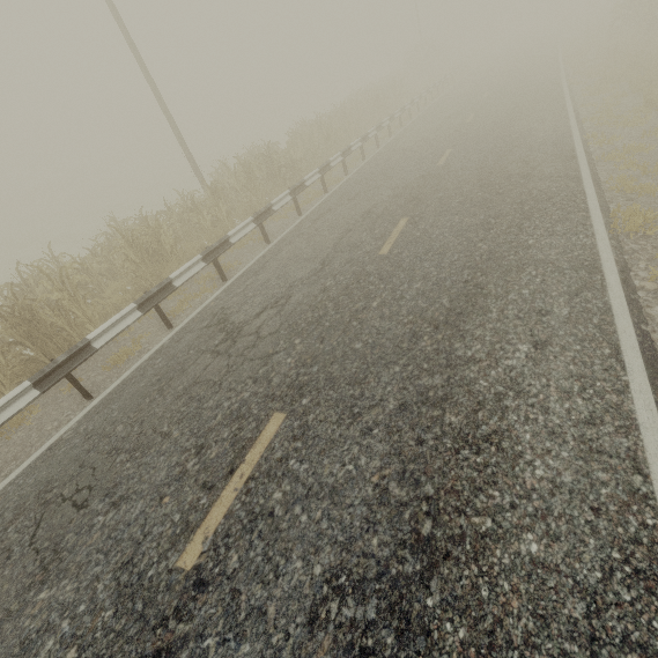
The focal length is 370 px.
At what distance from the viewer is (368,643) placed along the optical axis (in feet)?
8.10

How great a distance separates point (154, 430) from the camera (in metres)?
4.97

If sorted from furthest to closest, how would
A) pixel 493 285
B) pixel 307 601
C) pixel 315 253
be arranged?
pixel 315 253 → pixel 493 285 → pixel 307 601

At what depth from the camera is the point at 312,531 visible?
3.19m

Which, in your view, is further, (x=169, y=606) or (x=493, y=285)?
(x=493, y=285)

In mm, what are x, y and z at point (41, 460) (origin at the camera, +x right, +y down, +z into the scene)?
(-3994, 1837, 5296)

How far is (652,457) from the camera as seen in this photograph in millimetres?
2945

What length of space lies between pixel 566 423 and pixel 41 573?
5249 mm

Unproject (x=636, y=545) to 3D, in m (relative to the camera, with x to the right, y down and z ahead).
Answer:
(2.17, 1.53, 2.51)

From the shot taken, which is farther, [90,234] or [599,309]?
[90,234]

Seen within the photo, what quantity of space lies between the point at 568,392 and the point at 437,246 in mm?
3935

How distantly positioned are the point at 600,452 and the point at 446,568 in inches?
65.8

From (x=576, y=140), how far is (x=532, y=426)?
10.1 m

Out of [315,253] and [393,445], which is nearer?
[393,445]

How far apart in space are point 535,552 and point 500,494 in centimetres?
47

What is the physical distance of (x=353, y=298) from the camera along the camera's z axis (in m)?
6.19

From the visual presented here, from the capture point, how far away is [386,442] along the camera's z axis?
3712 mm

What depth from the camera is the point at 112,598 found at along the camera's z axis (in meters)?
3.25

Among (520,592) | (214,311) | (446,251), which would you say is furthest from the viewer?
(214,311)

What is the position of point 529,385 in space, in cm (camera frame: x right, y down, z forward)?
(212, 60, 382)
